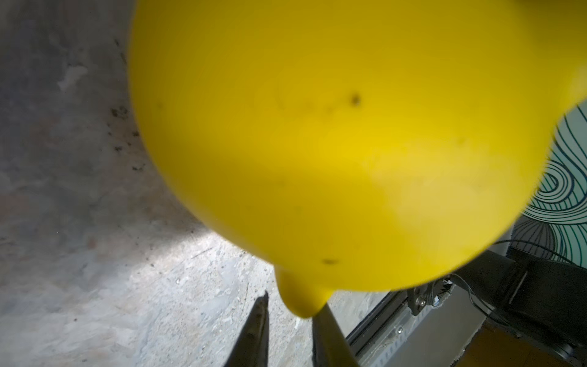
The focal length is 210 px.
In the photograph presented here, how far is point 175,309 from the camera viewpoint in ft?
0.411

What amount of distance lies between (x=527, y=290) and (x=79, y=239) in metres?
0.418

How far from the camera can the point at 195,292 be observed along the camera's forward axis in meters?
0.129

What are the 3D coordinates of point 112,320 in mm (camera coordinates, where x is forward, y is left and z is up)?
(110, 95, -66)

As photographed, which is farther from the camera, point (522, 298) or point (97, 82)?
point (522, 298)

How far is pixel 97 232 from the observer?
0.317 feet

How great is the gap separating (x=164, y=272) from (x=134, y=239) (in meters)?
0.025

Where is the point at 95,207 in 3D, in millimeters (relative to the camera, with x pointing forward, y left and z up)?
(94, 89, -8)

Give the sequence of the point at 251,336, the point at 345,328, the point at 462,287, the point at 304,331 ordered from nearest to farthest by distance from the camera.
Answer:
the point at 251,336 < the point at 304,331 < the point at 345,328 < the point at 462,287

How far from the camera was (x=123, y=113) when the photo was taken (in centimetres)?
9.0

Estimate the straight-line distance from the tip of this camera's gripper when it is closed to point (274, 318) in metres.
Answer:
0.089

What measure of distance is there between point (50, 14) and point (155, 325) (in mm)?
144

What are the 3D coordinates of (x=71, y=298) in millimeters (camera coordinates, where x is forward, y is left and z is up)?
(98, 104, -50)

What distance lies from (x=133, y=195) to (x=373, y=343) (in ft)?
1.010

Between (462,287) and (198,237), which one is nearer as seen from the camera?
(198,237)

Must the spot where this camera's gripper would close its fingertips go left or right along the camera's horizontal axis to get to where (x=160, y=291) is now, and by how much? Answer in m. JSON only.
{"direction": "left", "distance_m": 0.074}

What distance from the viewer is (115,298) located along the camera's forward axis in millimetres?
108

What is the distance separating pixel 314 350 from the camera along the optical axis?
90mm

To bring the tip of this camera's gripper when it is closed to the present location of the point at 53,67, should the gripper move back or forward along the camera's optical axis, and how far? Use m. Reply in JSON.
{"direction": "back", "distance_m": 0.018}

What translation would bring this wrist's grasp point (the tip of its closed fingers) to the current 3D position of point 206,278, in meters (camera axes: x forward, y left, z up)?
(0.035, 0.052, -0.003)

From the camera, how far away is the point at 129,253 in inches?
4.15

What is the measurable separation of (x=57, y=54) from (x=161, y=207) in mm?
67

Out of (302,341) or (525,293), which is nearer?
(302,341)

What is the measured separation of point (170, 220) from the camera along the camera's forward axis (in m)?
0.111

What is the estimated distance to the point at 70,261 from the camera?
0.094 m

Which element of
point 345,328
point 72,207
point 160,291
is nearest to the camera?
point 72,207
